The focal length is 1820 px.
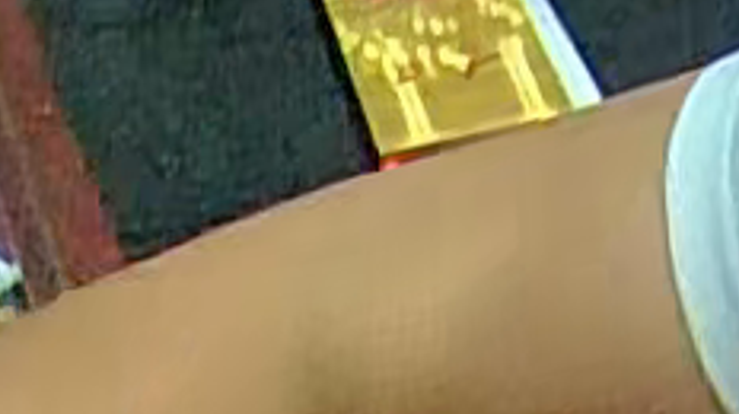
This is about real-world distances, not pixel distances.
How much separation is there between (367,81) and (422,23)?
48 millimetres

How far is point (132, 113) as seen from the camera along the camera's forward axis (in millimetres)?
1129

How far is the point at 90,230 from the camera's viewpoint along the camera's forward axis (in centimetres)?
119.4

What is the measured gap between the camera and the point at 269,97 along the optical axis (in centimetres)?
120.9

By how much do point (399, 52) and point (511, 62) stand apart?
0.06 meters

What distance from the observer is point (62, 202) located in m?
1.14

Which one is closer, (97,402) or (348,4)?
(97,402)

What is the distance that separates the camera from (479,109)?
94.3cm

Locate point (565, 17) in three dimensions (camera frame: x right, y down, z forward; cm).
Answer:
(11.0, -10.6, 102.7)

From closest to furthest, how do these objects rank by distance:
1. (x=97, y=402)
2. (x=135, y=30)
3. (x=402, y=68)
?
(x=97, y=402) → (x=402, y=68) → (x=135, y=30)

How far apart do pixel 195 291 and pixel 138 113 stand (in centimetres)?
83.4

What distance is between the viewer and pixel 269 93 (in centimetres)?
120.7

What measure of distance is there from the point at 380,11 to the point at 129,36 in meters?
0.18

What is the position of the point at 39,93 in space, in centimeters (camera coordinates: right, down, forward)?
(-19.2, -6.6, 106.0)

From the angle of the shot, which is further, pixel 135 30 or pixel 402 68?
pixel 135 30

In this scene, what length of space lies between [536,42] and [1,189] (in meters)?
0.32

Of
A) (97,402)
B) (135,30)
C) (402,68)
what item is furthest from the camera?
(135,30)

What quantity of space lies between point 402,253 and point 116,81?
82.7 cm

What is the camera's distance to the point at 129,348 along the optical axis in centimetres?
30.0

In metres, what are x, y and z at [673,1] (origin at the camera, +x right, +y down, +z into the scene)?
(0.180, -0.121, 1.080)

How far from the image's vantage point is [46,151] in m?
1.10

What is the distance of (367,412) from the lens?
30.2 centimetres
